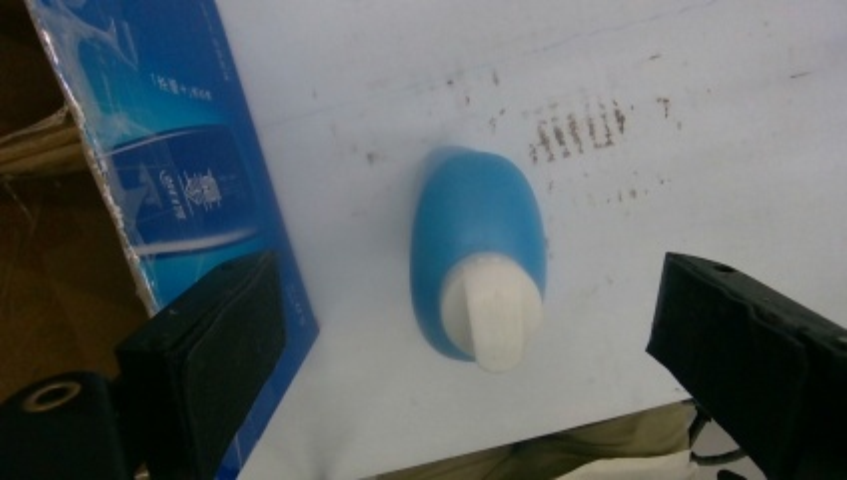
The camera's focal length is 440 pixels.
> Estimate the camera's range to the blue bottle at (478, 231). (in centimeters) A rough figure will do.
16
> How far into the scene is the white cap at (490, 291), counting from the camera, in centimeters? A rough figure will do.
13
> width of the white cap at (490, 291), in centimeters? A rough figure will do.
3
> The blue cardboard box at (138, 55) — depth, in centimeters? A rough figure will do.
18
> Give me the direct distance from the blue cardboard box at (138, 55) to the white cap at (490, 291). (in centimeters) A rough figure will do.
18
